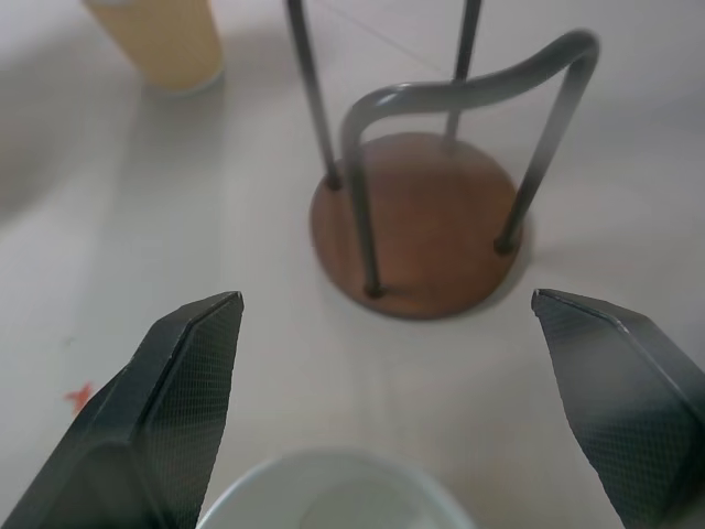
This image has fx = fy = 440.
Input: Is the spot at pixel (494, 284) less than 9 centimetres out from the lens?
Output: no
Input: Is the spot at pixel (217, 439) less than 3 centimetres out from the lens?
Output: no
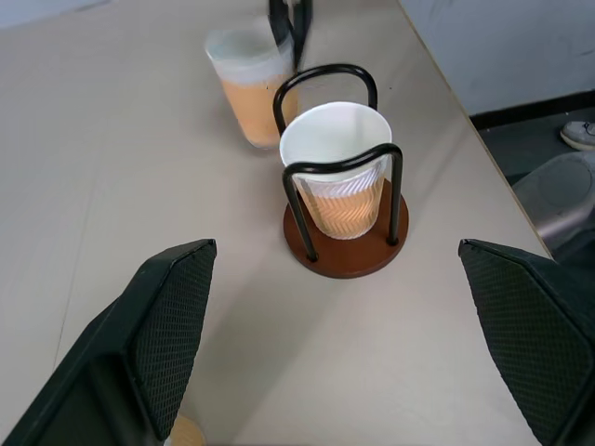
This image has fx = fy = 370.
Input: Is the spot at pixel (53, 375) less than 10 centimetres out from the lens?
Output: yes
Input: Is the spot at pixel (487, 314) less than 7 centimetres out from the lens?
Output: no
